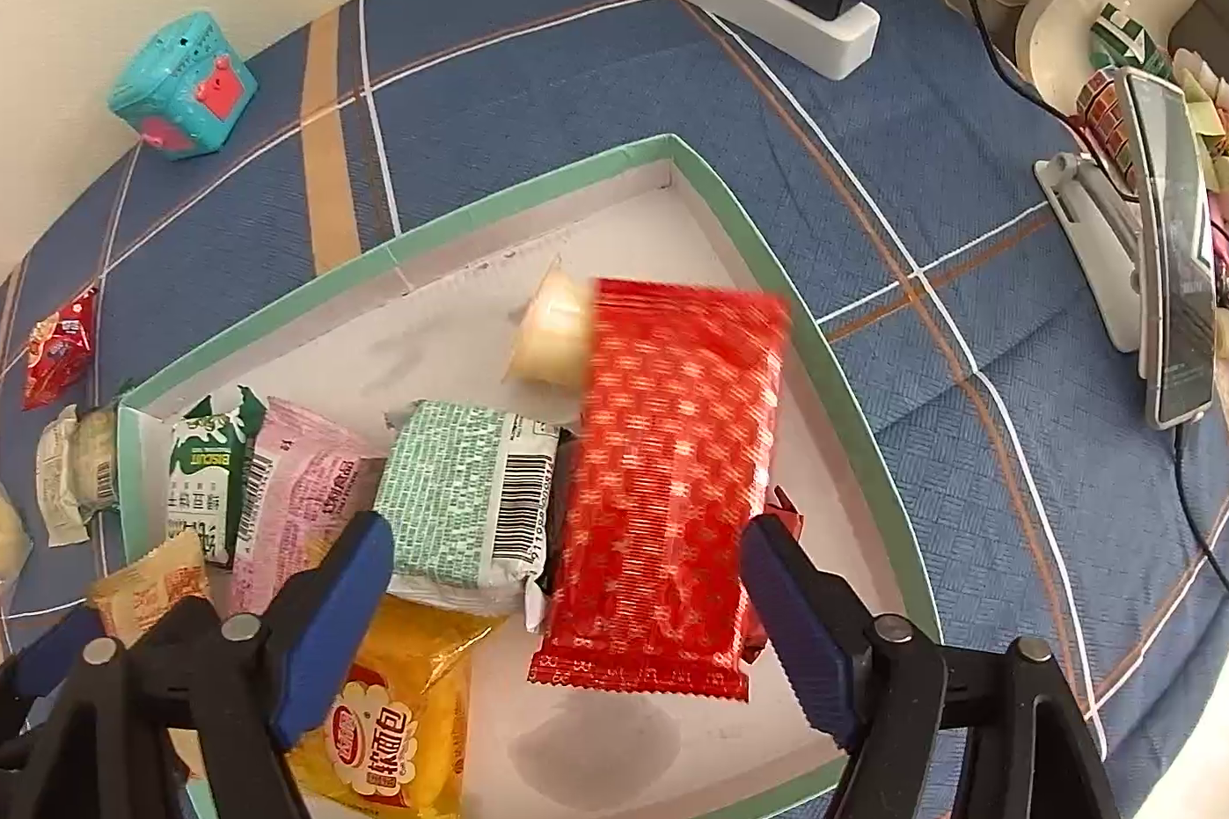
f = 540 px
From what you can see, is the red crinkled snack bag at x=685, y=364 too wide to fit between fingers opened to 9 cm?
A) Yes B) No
B

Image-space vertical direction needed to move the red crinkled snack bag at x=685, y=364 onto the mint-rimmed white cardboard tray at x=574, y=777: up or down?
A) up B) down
B

